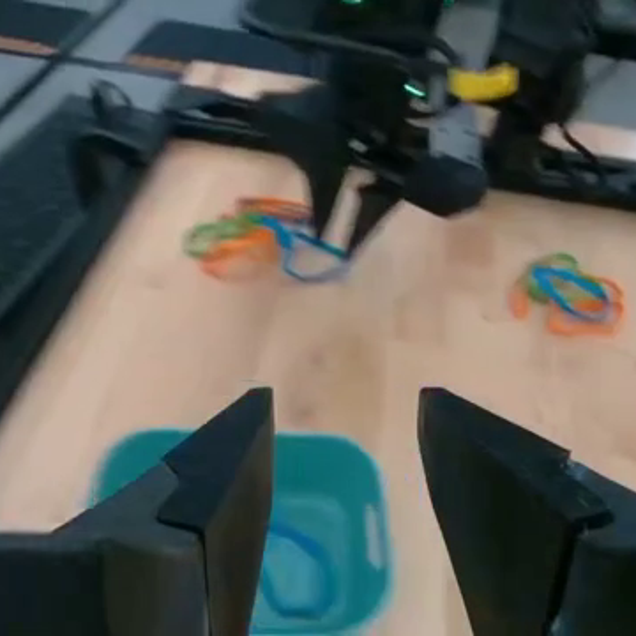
The teal basket seen at (324, 583) within 6 in of the fingers' ends? Answer in JSON.
Answer: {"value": false}
